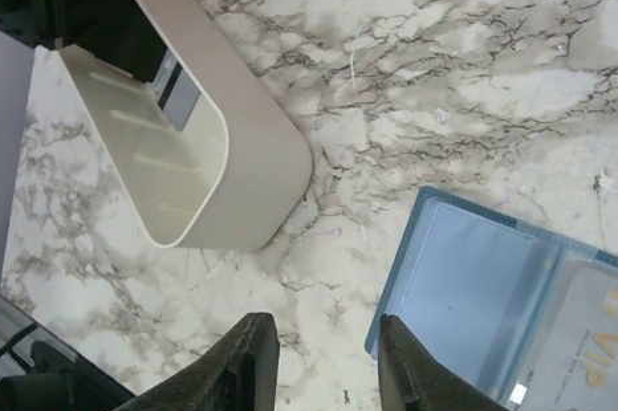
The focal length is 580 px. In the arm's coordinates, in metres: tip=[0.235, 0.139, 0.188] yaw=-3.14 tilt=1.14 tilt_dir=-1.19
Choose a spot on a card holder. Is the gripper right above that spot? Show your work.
Card holder: at (504, 293)
Going straight down, the gripper lands at: (556, 323)
Error right in the image: about -0.023 m
Error up in the image: about 0.015 m
Image right, in the arm's axes = (cos(yaw), sin(yaw)) = (cos(-3.14), sin(-3.14)) = (-1.000, -0.002)
Image up, in the arm's axes = (-sin(yaw), cos(yaw)) = (0.002, -1.000)
Move = error right * image right + error up * image up = -0.023 * (-1.000, -0.002) + 0.015 * (0.002, -1.000) = (0.023, -0.015) m
Target = tip + move = (0.235, 0.139) + (0.023, -0.015) = (0.258, 0.124) m
Length of the move = sqrt(0.023^2 + (-0.015)^2) = 0.027 m
Lined up (within 0.02 m)? 0.027 >= 0.02, so no
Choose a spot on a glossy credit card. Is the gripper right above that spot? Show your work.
Glossy credit card: at (605, 341)
Going straight down, the gripper lands at: (556, 323)
Error right in the image: about 0.022 m
Error up in the image: about -0.008 m
Image right, in the arm's axes = (cos(yaw), sin(yaw)) = (cos(-3.14), sin(-3.14)) = (-1.000, -0.002)
Image up, in the arm's axes = (-sin(yaw), cos(yaw)) = (0.002, -1.000)
Move = error right * image right + error up * image up = 0.022 * (-1.000, -0.002) + (-0.008) * (0.002, -1.000) = (-0.022, 0.008) m
Target = tip + move = (0.235, 0.139) + (-0.022, 0.008) = (0.213, 0.147) m
Length of the move = sqrt((-0.022)^2 + 0.008^2) = 0.023 m
Lined up (within 0.02 m)? 0.023 >= 0.02, so no
